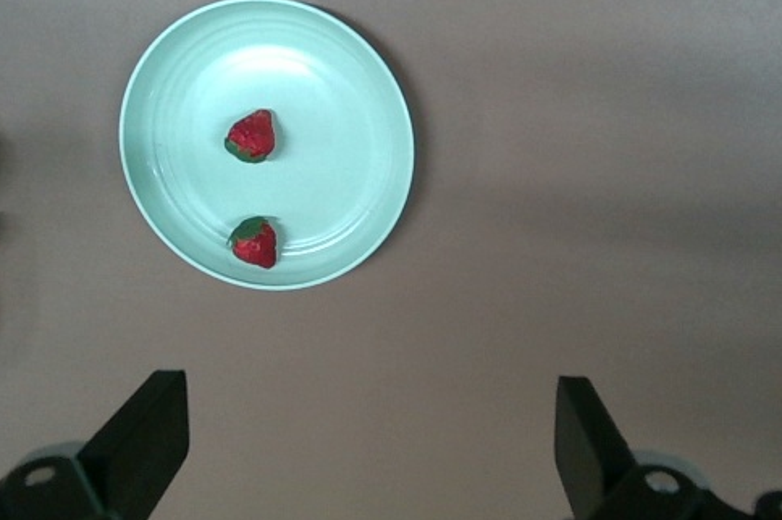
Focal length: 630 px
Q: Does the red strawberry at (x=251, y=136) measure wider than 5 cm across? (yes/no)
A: no
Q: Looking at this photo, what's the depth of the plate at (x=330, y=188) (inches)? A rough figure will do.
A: about 17 in
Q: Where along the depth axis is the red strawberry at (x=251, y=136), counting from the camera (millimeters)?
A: about 409 mm
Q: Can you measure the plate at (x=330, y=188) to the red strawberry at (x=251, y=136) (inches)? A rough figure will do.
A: about 3 in
